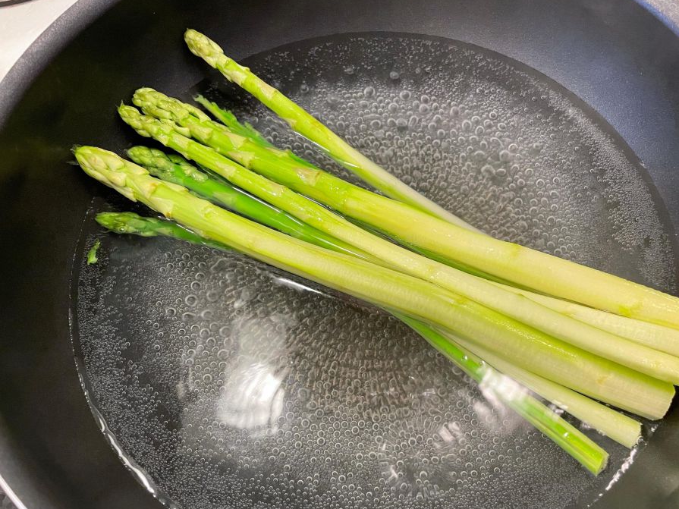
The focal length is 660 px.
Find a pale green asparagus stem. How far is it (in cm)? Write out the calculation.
Position in the image: (389, 289)
Edges: (77, 154), (664, 405)
Size in the image = √((664 − 77)² + (405 − 154)²) = 638 px
True size ≈ 20.6 cm
Depth = focal length × true size / size in the image = 660 × 20.6 / 638 = 21.3 cm
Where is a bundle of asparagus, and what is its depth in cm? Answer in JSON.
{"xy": [419, 263], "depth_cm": 21.7}
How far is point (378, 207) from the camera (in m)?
0.22
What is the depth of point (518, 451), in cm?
22.7
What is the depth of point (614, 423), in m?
0.21
